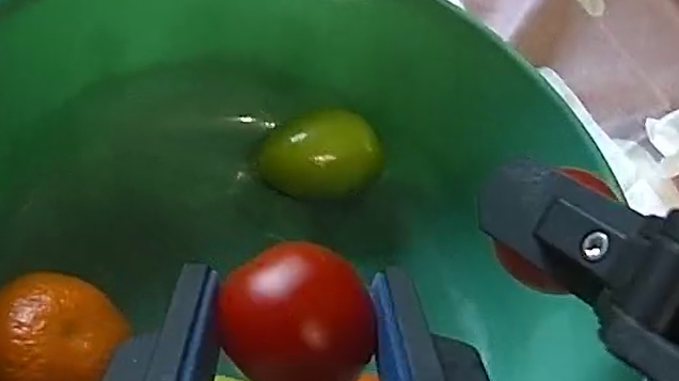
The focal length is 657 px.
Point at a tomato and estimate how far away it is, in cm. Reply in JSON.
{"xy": [299, 317], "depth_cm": 10.5}
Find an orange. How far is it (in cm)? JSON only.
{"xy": [45, 344], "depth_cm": 14.3}
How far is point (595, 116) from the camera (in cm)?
35.0
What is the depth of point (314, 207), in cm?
23.9
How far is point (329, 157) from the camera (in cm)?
22.6
